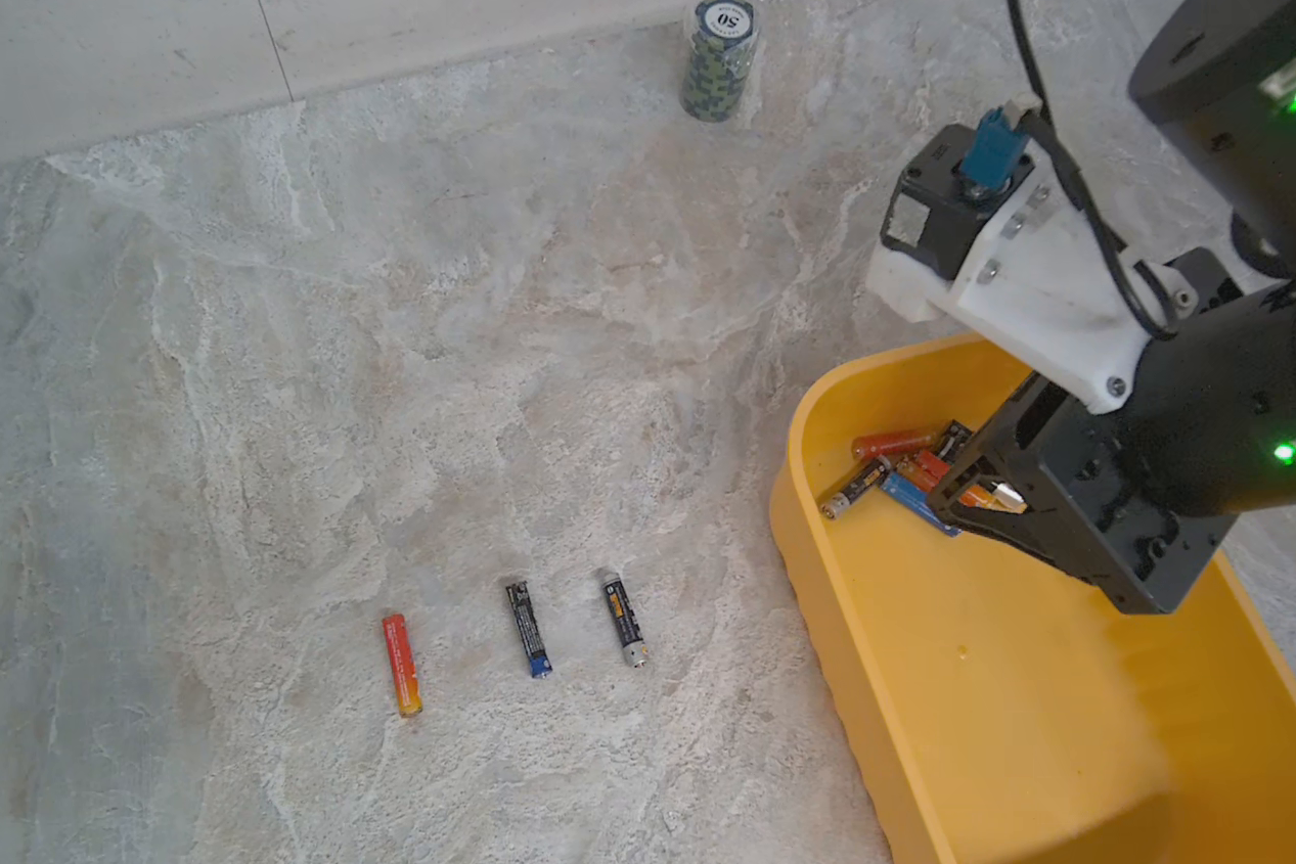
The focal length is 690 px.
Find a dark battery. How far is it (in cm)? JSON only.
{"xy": [520, 587], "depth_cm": 31.3}
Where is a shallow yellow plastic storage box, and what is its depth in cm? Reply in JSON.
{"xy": [1106, 778], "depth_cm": 30.9}
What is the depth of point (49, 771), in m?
0.283
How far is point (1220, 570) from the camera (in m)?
0.278
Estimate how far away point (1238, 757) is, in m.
0.282
